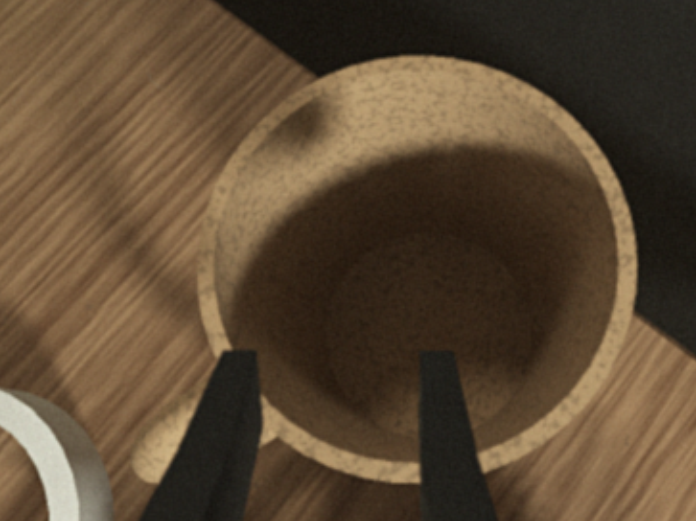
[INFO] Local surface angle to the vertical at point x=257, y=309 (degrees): 4
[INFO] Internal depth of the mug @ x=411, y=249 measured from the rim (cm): 9.9
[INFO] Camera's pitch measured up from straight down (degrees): 16
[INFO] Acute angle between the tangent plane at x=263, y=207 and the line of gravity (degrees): 4
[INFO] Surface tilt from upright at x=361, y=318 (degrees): 90
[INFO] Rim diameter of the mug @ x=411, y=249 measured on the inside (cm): 8.2
